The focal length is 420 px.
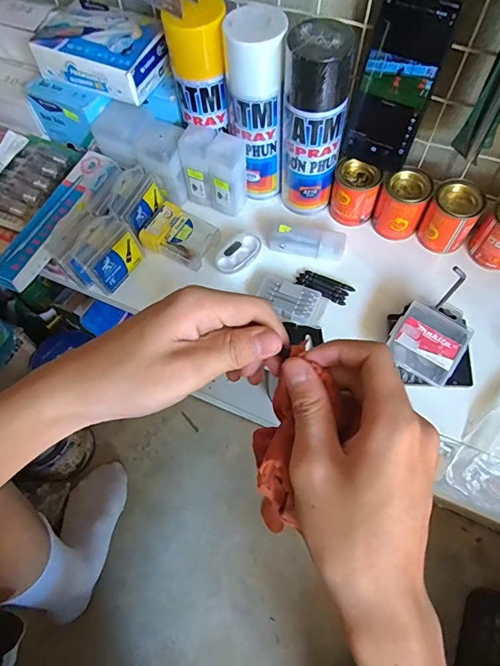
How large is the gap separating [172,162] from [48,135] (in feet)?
0.670

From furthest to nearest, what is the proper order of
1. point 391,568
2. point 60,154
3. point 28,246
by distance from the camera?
point 60,154 > point 28,246 > point 391,568

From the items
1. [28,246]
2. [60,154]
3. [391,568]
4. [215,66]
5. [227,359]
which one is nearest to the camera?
[391,568]

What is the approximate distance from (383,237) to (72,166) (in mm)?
404

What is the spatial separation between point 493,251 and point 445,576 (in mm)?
565

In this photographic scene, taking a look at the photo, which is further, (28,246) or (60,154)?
(60,154)

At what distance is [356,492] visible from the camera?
0.199m

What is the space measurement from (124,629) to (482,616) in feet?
1.740

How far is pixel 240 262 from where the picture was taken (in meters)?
0.513

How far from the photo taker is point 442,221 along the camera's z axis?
48.1 centimetres

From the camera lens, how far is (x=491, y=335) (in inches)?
18.24

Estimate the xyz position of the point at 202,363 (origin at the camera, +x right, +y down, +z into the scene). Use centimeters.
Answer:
(-2.7, 1.7, 23.4)

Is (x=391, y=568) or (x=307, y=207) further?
(x=307, y=207)

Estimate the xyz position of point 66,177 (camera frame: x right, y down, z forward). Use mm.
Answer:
(-228, -193, 523)

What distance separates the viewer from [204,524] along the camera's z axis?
719 millimetres

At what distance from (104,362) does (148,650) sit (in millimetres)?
623

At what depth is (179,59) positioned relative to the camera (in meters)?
0.433

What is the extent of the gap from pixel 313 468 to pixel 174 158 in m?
0.422

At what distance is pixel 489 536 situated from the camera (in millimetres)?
699

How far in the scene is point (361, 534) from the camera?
194 mm

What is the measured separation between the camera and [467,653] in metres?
0.614

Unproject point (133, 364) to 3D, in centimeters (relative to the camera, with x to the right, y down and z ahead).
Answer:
(-6.3, 1.7, 22.6)
